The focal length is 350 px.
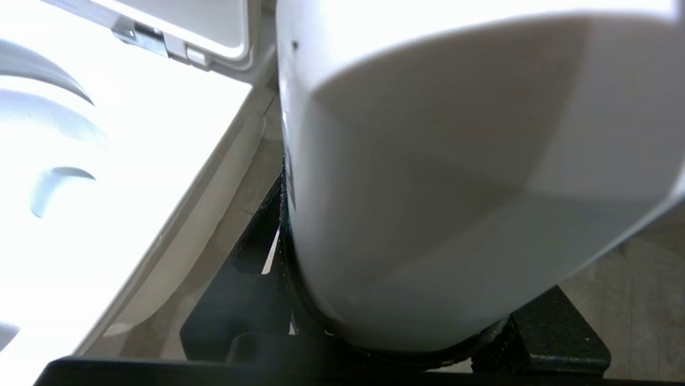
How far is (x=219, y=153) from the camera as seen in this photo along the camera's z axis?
35.3 cm

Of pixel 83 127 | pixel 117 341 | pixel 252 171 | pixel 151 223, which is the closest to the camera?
pixel 151 223

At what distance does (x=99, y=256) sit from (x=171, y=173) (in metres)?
0.093

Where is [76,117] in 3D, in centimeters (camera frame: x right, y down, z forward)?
(-31.0, -8.8, 39.9)

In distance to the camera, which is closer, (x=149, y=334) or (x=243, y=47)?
(x=243, y=47)

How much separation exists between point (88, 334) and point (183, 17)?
28.2cm

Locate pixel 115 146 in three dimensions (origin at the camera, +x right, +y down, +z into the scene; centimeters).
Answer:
(-21.3, -4.3, 32.1)

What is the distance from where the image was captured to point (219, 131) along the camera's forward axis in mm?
344

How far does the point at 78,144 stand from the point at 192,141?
0.729 ft

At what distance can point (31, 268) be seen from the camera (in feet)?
1.353

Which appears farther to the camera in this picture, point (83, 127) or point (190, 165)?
point (83, 127)

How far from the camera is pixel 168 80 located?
1.138 ft

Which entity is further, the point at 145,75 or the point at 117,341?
the point at 117,341

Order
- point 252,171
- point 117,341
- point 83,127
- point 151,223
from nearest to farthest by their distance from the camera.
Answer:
point 151,223, point 83,127, point 117,341, point 252,171

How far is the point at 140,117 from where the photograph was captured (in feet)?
1.090

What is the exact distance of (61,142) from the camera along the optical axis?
0.442 metres

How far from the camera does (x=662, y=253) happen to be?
94.4 centimetres

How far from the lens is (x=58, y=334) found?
26.9 centimetres

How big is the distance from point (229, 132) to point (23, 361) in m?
0.247

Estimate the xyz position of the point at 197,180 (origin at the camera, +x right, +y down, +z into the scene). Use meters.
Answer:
(-0.140, -0.012, 0.333)

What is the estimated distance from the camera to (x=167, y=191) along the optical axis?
31.9 cm

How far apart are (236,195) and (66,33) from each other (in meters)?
0.431

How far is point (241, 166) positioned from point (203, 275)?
227 millimetres
